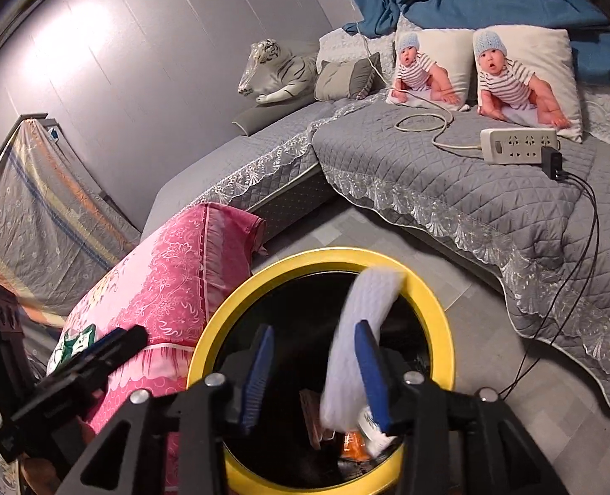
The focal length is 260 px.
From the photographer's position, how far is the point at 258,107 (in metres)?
1.628

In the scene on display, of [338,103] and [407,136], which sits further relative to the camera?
[338,103]

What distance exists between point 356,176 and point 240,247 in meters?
0.480

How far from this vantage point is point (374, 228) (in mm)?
1102

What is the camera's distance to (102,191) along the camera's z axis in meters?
1.481

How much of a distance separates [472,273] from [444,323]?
71.3 cm

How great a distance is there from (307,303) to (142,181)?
195.1cm

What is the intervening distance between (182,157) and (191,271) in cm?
170.2

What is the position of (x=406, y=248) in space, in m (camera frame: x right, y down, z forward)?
(0.389, 0.002, 0.943)

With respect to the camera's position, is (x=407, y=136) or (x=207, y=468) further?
(x=407, y=136)

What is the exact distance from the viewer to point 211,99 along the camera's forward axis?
162.4 cm

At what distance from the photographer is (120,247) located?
4.404ft

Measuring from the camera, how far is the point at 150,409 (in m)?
0.059

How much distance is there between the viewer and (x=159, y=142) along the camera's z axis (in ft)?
5.264

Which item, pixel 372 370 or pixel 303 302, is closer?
pixel 372 370

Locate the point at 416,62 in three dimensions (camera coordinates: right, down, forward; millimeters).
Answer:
(426, -745, 754)

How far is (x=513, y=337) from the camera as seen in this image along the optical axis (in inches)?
20.39

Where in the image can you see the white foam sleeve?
(349, 348)
